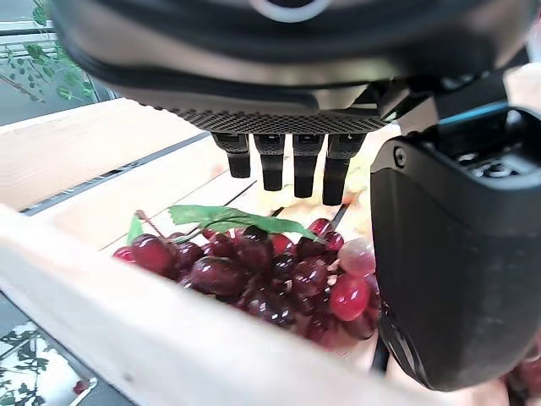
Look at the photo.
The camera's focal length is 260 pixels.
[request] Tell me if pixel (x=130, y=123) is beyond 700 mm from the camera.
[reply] No
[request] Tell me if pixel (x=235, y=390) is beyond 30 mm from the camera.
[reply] Yes
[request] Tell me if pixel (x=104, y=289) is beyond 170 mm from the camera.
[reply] No
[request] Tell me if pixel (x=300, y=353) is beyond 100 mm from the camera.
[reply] No
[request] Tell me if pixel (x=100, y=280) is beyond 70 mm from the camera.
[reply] Yes
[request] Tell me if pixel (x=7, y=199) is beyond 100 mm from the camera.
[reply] Yes
